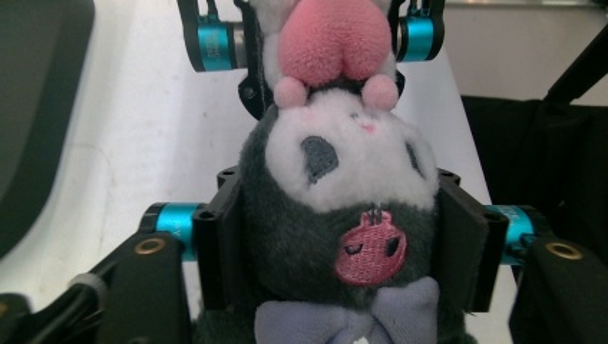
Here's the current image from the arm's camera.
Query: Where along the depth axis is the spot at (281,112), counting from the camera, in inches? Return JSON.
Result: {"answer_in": 2.8}
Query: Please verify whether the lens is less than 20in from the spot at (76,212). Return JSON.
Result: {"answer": true}
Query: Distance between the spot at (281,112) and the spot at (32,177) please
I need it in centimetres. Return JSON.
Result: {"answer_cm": 21.4}
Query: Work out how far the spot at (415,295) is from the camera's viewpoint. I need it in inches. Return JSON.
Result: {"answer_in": 2.6}
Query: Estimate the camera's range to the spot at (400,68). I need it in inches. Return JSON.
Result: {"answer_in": 10.0}
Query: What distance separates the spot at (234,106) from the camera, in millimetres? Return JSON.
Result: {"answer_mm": 240}
